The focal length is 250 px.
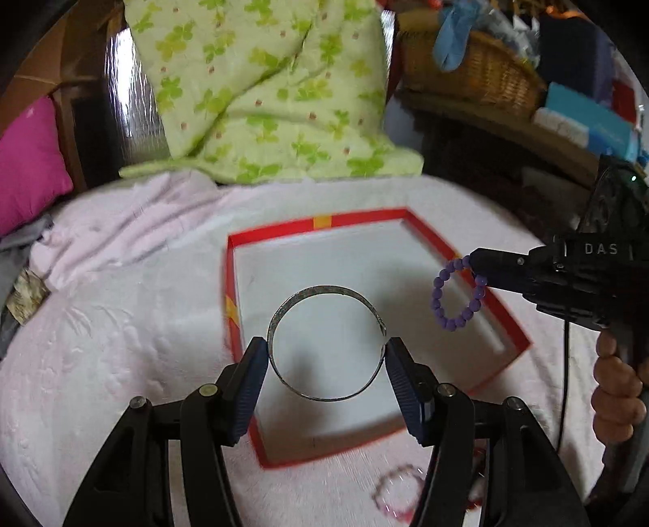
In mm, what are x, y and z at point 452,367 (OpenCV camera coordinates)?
(116, 81, 194)

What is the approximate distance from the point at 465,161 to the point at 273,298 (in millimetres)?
990

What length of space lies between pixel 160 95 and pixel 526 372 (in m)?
1.005

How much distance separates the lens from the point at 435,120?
2.684 feet

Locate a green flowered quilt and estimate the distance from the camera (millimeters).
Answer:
(264,93), 562 millimeters

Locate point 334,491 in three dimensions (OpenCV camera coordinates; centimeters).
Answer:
(0.7, 14.9, 12.7)

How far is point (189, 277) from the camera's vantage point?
281 millimetres

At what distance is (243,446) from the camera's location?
151 millimetres

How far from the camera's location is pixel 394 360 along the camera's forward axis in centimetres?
9.8

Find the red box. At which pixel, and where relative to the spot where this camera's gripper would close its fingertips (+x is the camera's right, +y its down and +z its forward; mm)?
(503, 312), offset (192, 2, 84)

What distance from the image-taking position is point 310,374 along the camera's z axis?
0.191m

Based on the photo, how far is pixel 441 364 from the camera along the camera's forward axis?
197 millimetres

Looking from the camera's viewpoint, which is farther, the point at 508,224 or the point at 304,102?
the point at 304,102

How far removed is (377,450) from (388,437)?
0.013 meters

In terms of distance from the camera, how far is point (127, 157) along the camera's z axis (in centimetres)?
59.1

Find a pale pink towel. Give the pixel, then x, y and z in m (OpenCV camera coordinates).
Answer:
(128, 215), at (-0.334, -0.108, 0.319)

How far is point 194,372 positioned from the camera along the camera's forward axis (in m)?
0.191

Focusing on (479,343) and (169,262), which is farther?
(169,262)

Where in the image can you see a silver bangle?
(284,312)

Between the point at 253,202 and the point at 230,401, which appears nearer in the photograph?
the point at 230,401

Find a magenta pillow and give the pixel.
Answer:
(29, 162)

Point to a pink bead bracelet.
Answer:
(396,493)

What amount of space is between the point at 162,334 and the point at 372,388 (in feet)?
0.689
